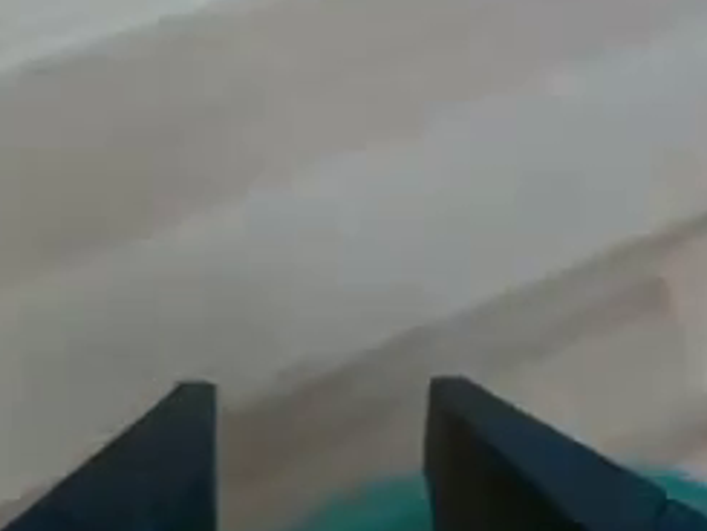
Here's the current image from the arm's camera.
which nearer point (76, 168) vs point (474, 313)	Point (76, 168).
point (391, 419)-point (607, 497) closer to camera	Point (607, 497).
point (581, 261) depth value	0.24m.
point (365, 125) vs point (53, 529) farther	Point (365, 125).
3D dist point (365, 125) to point (607, 497)	0.15m.
straight-line distance point (391, 419) to point (76, 168)	0.09m.
Euclidean distance point (474, 313) to point (581, 261)	0.03m.
